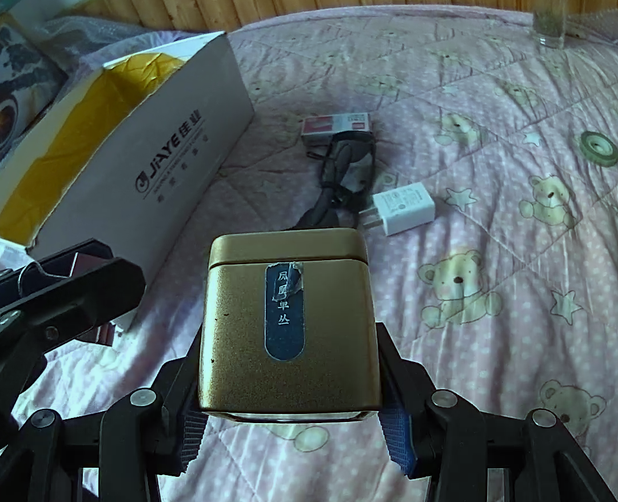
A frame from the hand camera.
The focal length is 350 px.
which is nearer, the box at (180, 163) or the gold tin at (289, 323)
the gold tin

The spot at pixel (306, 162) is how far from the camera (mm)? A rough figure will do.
343mm

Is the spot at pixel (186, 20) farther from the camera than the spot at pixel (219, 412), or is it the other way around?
the spot at pixel (186, 20)

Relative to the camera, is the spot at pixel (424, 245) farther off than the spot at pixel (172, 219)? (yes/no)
no

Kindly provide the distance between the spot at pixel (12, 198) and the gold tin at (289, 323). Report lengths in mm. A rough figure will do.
428mm

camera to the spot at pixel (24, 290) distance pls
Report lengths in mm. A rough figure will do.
100mm

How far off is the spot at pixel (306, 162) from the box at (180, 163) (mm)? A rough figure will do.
123mm

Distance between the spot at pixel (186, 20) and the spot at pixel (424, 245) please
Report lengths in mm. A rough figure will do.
781mm

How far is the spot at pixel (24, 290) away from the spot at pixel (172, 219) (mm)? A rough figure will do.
214mm

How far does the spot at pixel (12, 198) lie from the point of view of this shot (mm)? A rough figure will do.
313mm

